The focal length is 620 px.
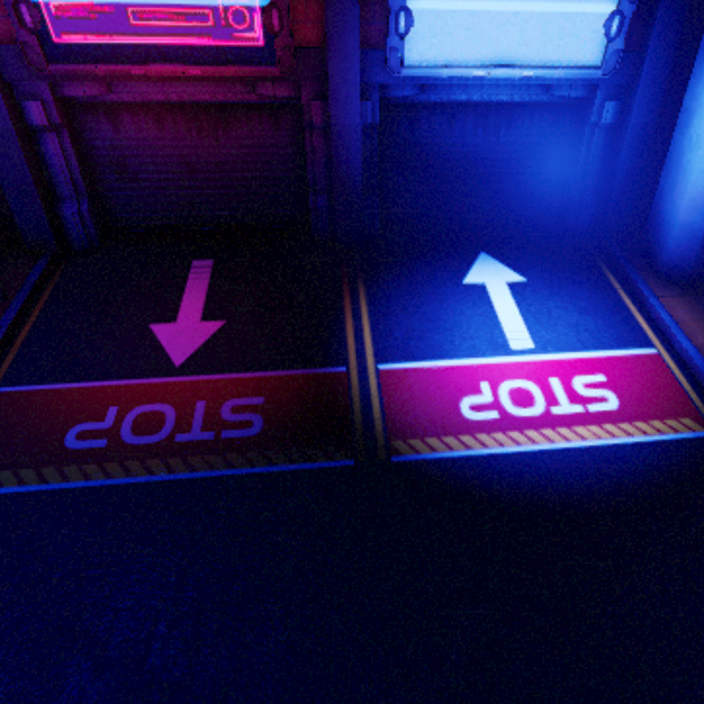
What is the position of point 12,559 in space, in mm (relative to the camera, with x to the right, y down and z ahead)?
(-3467, 2151, 6942)

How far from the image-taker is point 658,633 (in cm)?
587

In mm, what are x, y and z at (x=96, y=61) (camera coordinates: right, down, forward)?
(-3651, -4242, 9538)

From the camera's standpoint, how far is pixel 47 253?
11416mm

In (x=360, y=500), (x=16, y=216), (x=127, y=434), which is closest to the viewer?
(x=360, y=500)

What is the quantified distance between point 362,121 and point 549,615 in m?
8.11

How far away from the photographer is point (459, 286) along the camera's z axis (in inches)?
422

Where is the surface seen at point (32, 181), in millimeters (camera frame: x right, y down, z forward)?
(-5084, -2759, 10724)

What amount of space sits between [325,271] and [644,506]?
6.56 metres

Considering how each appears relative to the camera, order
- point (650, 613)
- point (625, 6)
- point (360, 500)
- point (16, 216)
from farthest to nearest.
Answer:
point (16, 216)
point (625, 6)
point (360, 500)
point (650, 613)

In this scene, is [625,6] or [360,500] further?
[625,6]

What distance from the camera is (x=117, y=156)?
37.4 ft

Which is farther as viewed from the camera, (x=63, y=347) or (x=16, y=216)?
(x=16, y=216)

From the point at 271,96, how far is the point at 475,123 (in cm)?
365

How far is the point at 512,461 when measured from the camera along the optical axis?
7.63m

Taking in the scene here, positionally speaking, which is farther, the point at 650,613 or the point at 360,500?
the point at 360,500

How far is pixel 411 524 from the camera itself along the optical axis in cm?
701

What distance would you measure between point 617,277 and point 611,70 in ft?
11.4

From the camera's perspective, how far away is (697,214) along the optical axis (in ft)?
31.4

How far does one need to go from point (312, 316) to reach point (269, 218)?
10.1 feet

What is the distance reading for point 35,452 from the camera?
810 cm

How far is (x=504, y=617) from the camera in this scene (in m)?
6.10

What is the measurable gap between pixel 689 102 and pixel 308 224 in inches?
277
